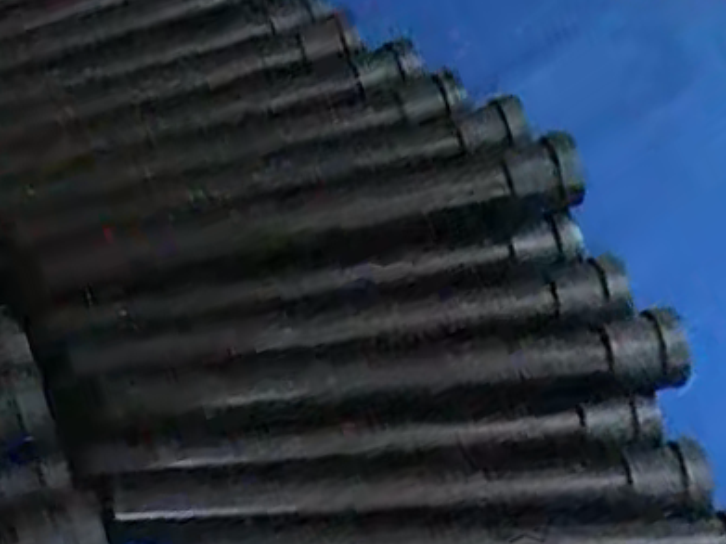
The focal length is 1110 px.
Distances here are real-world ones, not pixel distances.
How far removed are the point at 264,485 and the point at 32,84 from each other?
252mm

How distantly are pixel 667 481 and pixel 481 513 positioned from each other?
77mm

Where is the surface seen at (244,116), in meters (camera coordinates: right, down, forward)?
(-0.058, -0.076, 0.548)

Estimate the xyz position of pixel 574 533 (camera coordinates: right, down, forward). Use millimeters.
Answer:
(86, 106, 455)

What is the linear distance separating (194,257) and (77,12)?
20.3cm

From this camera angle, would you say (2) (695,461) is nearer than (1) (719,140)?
Yes

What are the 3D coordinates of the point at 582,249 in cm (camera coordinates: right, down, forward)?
(9.8, -1.0, 51.0)

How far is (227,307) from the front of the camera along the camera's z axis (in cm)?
48.4

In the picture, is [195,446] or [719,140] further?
[719,140]

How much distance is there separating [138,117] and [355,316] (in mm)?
161

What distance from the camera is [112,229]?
0.491 meters

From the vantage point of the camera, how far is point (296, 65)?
571 mm

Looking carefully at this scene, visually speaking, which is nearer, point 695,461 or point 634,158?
point 695,461

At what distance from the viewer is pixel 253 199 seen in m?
0.505

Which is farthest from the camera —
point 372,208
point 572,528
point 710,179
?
point 710,179

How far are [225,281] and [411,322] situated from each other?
84 millimetres

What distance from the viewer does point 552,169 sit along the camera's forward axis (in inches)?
20.52

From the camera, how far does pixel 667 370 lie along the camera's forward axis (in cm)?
48.6

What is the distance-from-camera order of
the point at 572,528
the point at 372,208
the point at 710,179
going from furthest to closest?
the point at 710,179 > the point at 372,208 > the point at 572,528

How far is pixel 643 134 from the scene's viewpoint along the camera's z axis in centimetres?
56.6

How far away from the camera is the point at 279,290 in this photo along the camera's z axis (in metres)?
0.491

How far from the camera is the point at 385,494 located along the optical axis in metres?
0.463
